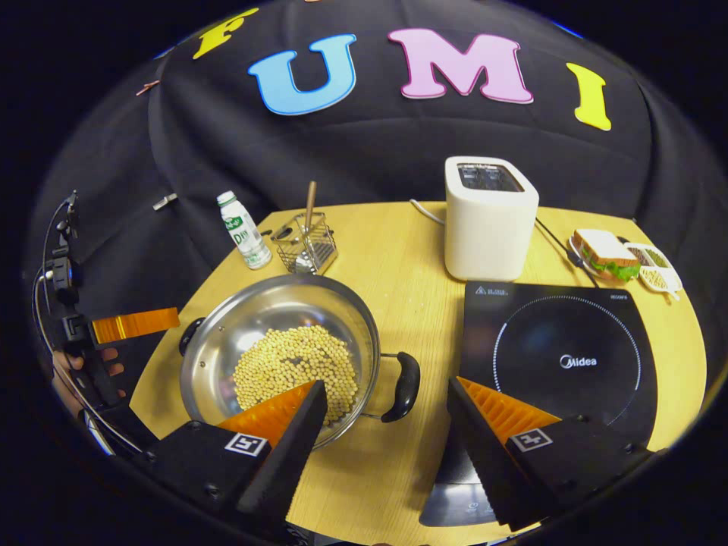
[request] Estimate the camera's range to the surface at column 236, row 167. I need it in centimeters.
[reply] 65.5 centimetres, roughly.
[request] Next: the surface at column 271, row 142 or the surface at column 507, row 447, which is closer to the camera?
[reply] The nearer one is the surface at column 507, row 447.
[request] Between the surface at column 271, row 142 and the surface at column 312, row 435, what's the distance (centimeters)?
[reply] Close to 81.4 centimetres.
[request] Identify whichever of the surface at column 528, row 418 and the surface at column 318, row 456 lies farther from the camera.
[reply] The more distant is the surface at column 318, row 456.
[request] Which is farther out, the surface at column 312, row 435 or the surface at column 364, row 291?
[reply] Probably the surface at column 364, row 291.
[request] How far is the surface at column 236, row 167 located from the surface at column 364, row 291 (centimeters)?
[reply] The distance is about 65.1 centimetres.
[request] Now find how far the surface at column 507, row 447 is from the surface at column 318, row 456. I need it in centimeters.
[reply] My estimate is 24.2 centimetres.
